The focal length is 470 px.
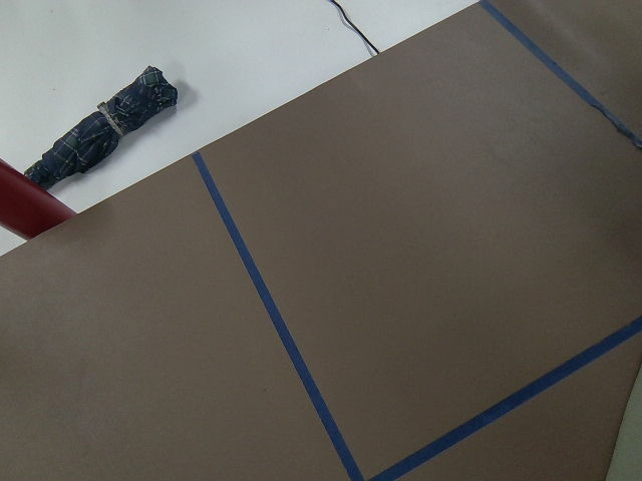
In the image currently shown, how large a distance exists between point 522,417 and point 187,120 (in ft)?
1.93

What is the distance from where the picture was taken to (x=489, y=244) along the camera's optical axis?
0.45 metres

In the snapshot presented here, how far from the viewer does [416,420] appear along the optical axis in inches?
15.78

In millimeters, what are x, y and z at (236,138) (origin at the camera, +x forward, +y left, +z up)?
(551, 101, 124)

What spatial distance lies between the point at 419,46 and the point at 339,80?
106 millimetres

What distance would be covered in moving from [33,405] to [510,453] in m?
0.45

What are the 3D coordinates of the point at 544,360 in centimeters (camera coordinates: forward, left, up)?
(40.4, -19.3, -10.2)

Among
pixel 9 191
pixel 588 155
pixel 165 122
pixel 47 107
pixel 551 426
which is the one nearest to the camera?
pixel 551 426

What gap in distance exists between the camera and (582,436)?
0.38m

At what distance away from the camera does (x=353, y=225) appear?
0.48 metres

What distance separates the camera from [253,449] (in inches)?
16.20

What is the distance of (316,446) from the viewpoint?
40.5cm

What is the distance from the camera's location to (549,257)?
1.440 ft

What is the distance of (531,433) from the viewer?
1.259ft

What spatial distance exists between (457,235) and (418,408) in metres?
0.17

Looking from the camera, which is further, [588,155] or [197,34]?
[197,34]

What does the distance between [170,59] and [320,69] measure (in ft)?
0.84

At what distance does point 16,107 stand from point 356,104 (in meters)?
0.60

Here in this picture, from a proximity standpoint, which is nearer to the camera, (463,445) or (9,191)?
(463,445)

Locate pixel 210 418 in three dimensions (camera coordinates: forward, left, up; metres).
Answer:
(0.428, 0.102, -0.161)

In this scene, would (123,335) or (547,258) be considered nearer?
(547,258)

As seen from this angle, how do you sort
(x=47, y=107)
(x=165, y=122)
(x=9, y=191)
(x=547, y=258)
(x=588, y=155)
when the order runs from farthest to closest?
(x=47, y=107)
(x=165, y=122)
(x=9, y=191)
(x=588, y=155)
(x=547, y=258)

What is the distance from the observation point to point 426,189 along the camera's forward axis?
0.49 metres
